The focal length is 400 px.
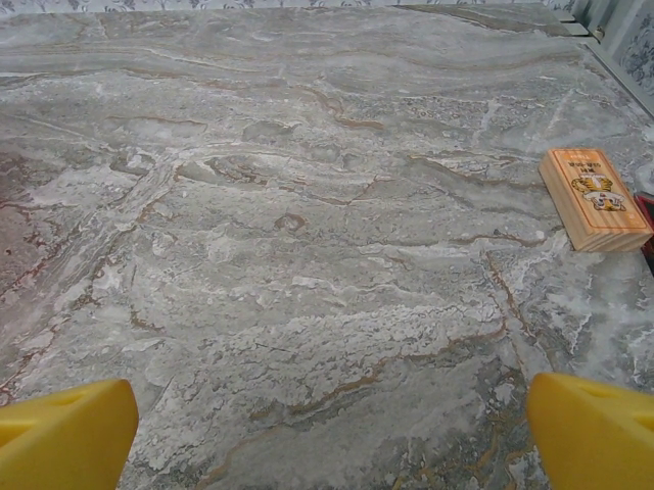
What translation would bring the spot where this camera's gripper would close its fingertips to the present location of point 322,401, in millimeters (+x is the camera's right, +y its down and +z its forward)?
(-3, 22, 54)

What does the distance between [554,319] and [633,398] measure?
100 mm

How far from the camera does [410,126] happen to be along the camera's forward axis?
252mm

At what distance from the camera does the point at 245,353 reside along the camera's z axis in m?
0.159

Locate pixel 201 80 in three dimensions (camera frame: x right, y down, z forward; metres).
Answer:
(-0.091, -0.119, 0.286)

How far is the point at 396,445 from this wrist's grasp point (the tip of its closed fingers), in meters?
0.060

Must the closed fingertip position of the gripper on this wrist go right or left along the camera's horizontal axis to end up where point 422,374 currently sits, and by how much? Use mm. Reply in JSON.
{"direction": "right", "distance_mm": 35}

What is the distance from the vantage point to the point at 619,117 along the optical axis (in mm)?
258

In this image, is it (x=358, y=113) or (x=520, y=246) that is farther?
(x=358, y=113)

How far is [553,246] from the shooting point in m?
0.192

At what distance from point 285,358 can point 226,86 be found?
0.682 feet

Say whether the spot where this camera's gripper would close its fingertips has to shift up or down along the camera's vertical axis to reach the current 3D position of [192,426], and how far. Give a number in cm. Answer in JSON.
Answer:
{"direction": "down", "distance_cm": 2.9}

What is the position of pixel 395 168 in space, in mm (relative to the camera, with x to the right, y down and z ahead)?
(38, -43, 226)

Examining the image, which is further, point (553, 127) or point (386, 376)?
point (553, 127)

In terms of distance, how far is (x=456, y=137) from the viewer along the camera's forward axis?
0.801 ft

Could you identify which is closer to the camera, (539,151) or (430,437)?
(430,437)

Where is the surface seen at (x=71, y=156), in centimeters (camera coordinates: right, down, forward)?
(-15.2, -5.3, 23.4)

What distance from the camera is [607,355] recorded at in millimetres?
157

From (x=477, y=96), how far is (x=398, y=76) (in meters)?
0.058

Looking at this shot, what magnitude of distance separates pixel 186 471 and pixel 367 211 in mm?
136

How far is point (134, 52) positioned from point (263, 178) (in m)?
0.188

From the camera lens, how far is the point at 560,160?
8.34 inches

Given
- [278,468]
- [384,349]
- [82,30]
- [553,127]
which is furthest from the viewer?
[82,30]

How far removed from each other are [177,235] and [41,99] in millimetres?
172

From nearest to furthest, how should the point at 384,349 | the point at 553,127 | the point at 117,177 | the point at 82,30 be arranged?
the point at 384,349
the point at 117,177
the point at 553,127
the point at 82,30

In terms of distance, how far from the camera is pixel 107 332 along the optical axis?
164 millimetres

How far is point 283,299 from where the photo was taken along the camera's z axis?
6.85 inches
